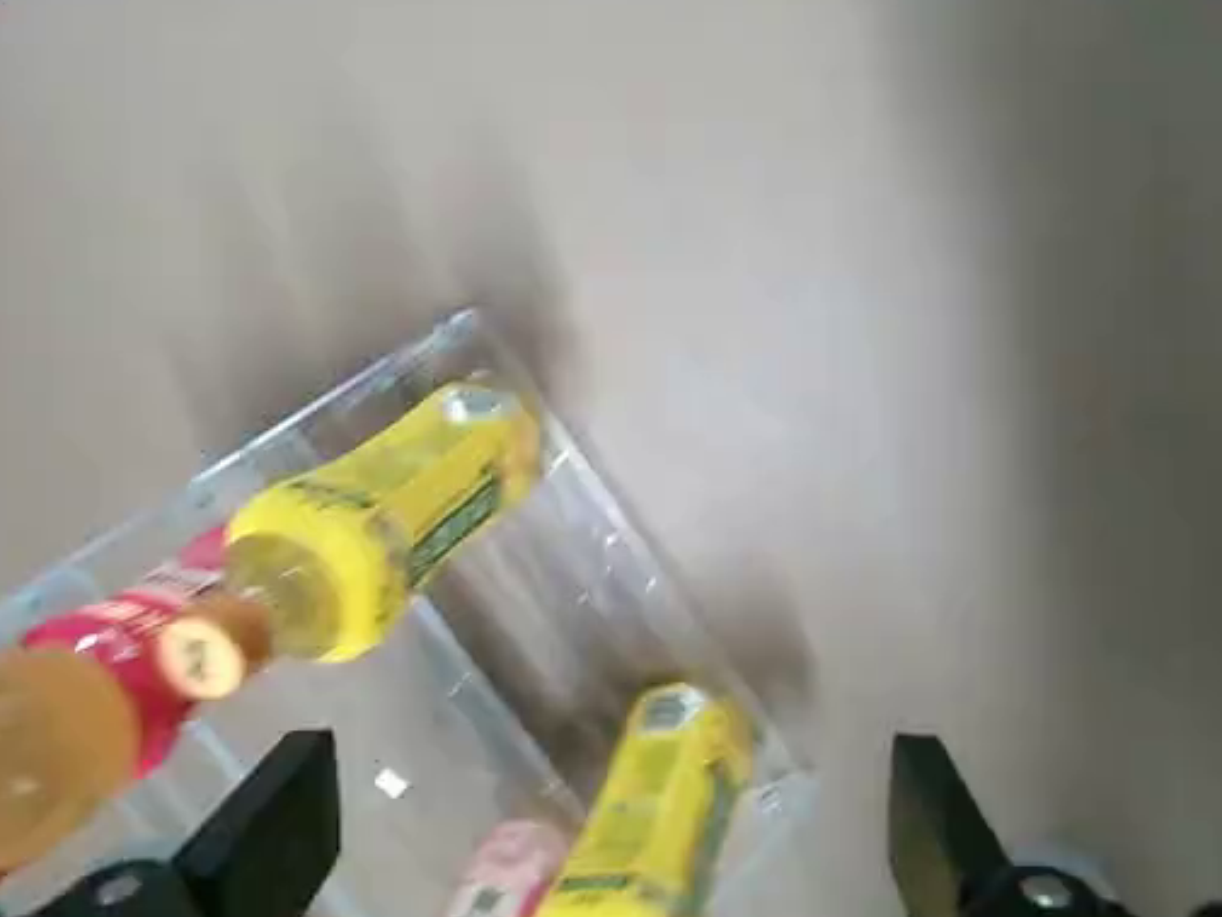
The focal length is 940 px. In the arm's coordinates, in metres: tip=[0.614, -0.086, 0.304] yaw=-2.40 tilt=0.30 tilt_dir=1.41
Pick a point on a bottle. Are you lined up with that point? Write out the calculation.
Bottle: pixel (6, 756)
Spot straight below the gripper: (816, 357)
Offset right in the image ≈ -0.219 m
Offset up in the image ≈ -0.080 m
Image right, in the arm's axes = (cos(yaw), sin(yaw)) = (cos(-2.40), sin(-2.40)) = (-0.737, -0.675)
Image up, in the arm's axes = (-sin(yaw), cos(yaw)) = (0.675, -0.737)
Move = offset right · image right + offset up · image up = -0.219 · (-0.737, -0.675) + (-0.080) · (0.675, -0.737) = (0.107, 0.207) m
Goal = tip + move = (0.614, -0.086) + (0.107, 0.207) = (0.721, 0.121) m
Distance to move = √(0.107² + 0.207²) = 0.233 m
Lined up (within 0.02 m)? 0.233 ≥ 0.02, so no
